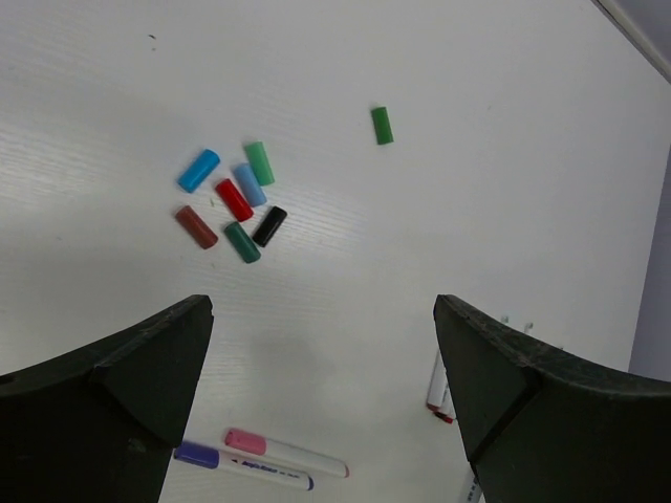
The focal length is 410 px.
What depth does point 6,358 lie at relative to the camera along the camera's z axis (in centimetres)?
22.6

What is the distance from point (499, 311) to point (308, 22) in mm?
351

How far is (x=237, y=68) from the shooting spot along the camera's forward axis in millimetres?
280

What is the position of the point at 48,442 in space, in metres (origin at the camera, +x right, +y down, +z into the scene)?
(-0.047, 0.030, 0.066)

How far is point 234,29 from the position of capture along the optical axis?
27.6 centimetres

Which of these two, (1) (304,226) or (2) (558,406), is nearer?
(2) (558,406)

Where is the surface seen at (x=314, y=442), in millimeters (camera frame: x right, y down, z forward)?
(-21, 156, 343)

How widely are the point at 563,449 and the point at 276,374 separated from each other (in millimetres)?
272

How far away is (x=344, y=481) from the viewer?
1.197 feet

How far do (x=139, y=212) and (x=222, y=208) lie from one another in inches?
2.08

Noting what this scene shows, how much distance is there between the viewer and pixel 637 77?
1.925ft

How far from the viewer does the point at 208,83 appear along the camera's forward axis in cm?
27.0

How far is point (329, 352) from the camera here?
13.49 inches

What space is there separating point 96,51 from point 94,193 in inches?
3.21

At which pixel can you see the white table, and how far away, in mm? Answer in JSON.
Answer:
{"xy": [472, 210], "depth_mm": 422}

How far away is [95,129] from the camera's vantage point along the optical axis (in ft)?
0.784

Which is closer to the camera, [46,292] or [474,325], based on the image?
[474,325]

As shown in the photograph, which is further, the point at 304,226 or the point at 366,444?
the point at 366,444
